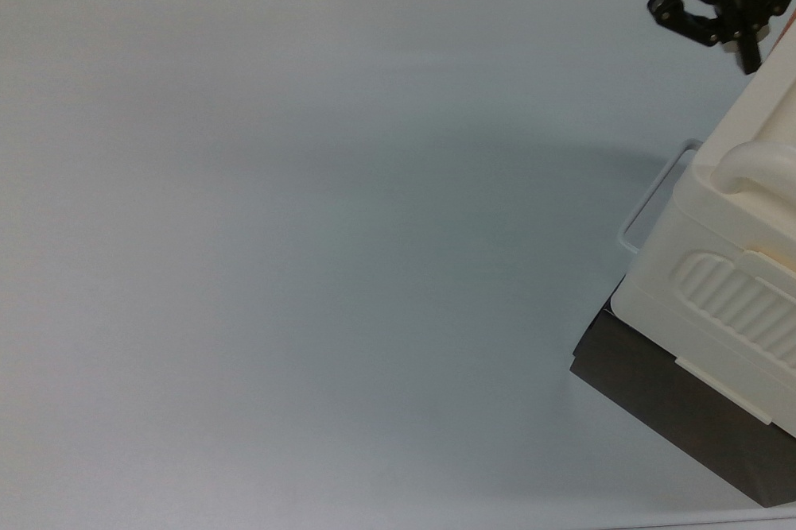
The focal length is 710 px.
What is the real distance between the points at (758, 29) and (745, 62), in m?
0.029
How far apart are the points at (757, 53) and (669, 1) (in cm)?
9.2
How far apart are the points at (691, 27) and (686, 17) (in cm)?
0.9
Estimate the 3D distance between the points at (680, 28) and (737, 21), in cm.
4.5
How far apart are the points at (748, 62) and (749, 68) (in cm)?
0.7
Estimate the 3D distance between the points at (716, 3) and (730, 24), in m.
0.024
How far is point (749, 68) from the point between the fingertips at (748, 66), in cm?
1.2
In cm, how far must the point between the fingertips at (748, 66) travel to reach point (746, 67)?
1.5
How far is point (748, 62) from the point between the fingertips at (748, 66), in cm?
1.7
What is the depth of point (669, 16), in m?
0.550
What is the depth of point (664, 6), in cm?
54.6
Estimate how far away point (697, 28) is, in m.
0.559
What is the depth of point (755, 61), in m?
0.585
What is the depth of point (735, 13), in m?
0.549
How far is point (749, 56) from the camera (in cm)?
58.1
